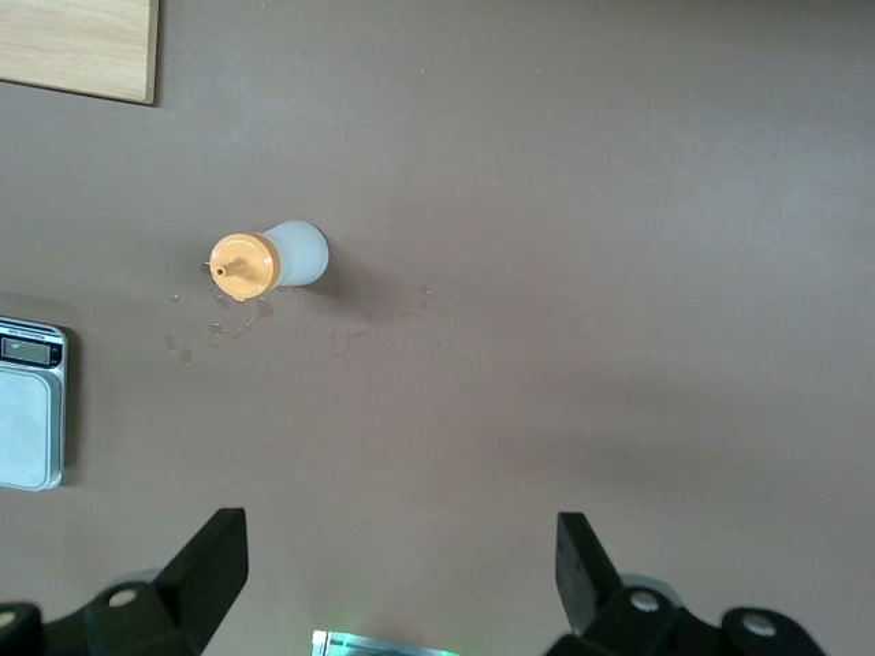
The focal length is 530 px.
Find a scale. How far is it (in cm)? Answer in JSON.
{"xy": [32, 347], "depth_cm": 59.6}
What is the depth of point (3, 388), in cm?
59.1
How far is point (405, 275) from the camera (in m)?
0.589
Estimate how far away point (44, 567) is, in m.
0.679
